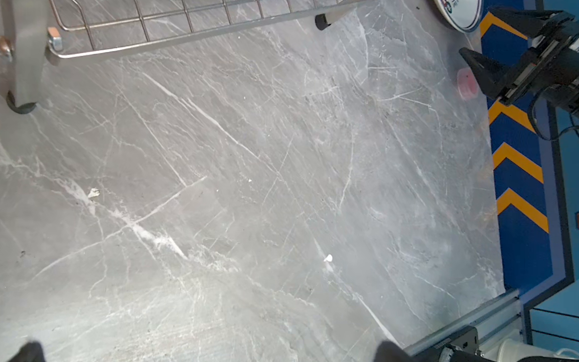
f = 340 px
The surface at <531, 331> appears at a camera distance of 75 centimetres.
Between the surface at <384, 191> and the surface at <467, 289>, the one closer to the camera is the surface at <384, 191>.
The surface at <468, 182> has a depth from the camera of 63 centimetres.
